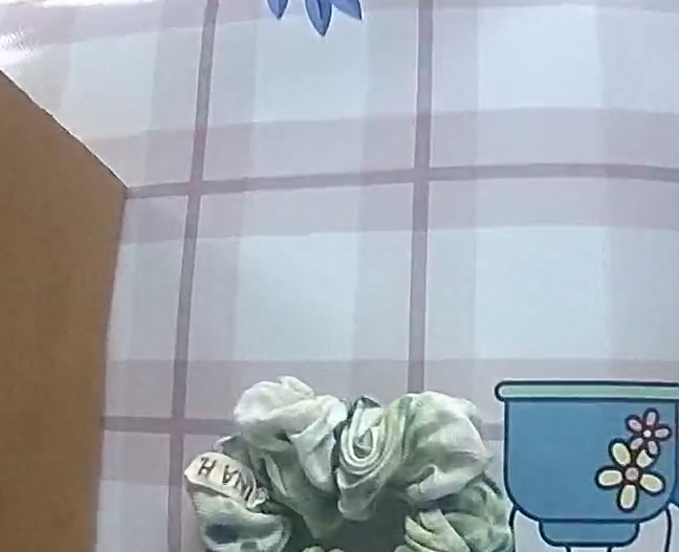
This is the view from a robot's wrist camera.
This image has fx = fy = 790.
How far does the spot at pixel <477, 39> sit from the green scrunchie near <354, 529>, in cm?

15.5 cm

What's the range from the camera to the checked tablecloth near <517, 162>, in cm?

23.2 cm

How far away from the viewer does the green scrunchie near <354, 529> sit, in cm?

19.8 cm

